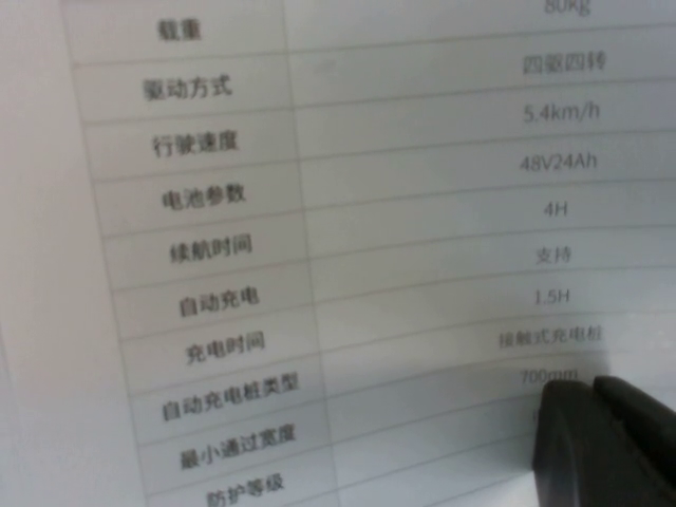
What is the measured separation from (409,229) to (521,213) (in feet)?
0.062

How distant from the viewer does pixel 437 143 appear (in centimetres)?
10.2

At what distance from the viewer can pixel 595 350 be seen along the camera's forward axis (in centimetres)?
11.3

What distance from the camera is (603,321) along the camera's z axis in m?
0.112

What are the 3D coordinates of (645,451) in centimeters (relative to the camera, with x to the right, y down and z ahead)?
(4.3, 2.6, 8.8)

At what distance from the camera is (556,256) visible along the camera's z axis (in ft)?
0.353

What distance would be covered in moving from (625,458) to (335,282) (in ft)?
0.161

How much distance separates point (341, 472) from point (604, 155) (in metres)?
0.070

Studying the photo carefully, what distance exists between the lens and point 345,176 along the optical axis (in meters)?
0.103

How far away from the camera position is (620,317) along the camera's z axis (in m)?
0.112

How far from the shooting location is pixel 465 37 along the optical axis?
9.9cm

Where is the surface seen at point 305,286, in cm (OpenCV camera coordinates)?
(-0.5, 0.4, 10.6)

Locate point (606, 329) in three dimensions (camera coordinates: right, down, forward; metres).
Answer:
(0.048, 0.012, 0.112)

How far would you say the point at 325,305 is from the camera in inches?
4.19

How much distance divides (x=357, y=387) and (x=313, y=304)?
0.054 ft

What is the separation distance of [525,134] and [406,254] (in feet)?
0.089

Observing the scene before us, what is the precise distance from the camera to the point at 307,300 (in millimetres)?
106
